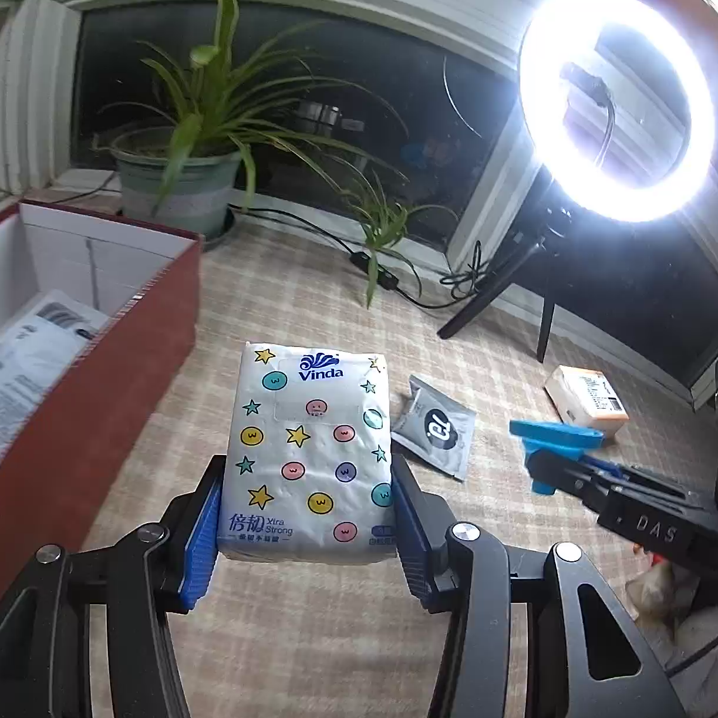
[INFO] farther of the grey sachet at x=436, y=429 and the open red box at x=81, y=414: grey sachet
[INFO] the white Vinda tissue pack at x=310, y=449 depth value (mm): 102
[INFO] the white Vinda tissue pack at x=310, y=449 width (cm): 4.8
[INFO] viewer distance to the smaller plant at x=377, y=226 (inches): 14.3
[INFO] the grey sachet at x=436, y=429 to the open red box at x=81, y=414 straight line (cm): 25.5
